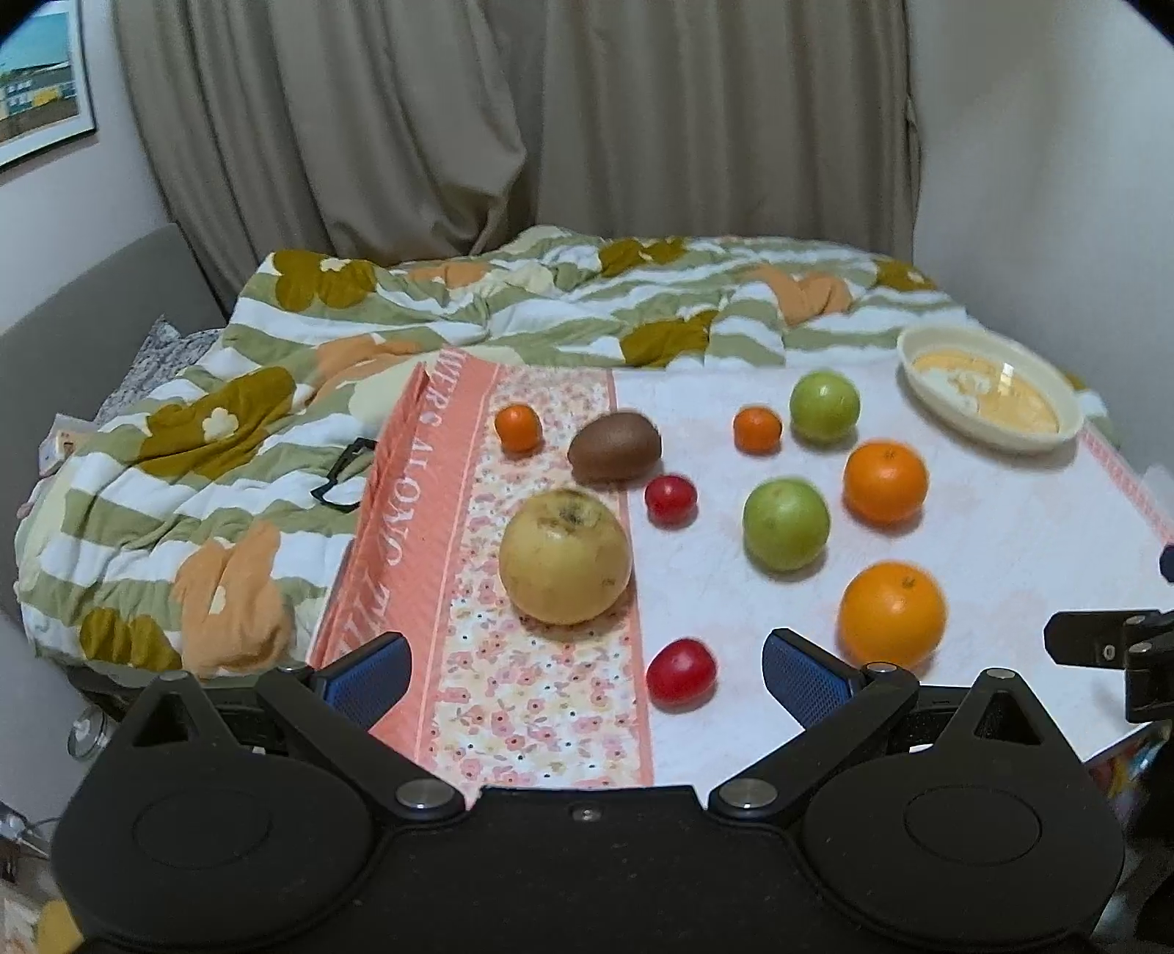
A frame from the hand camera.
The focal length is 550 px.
> Between the dish at (992, 389) and the brown kiwi at (617, 445), which is nearer the lens? Return JSON.
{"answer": "brown kiwi"}
> For my lab report, what is the width of the brown kiwi at (617, 445) in centimetres? Round it. Return JSON.
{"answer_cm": 6}
